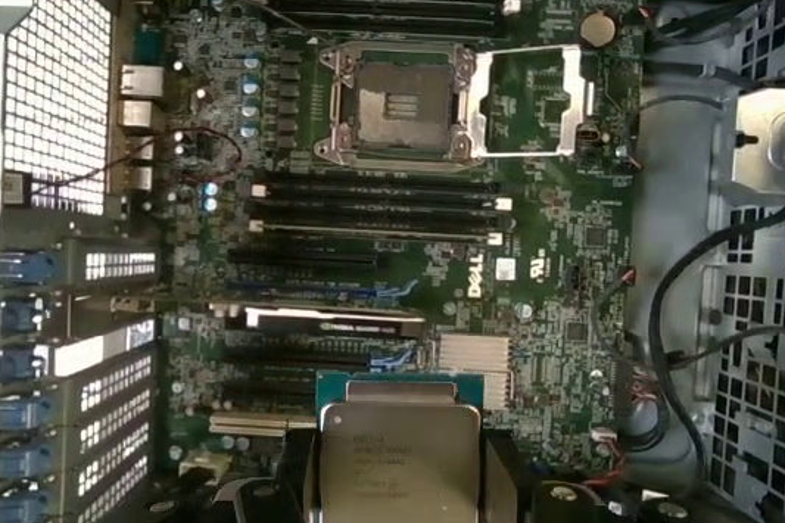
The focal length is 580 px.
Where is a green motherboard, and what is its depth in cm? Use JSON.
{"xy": [414, 202], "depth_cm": 35.2}
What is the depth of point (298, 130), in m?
0.355
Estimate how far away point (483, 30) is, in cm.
34.9
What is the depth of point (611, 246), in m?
0.356
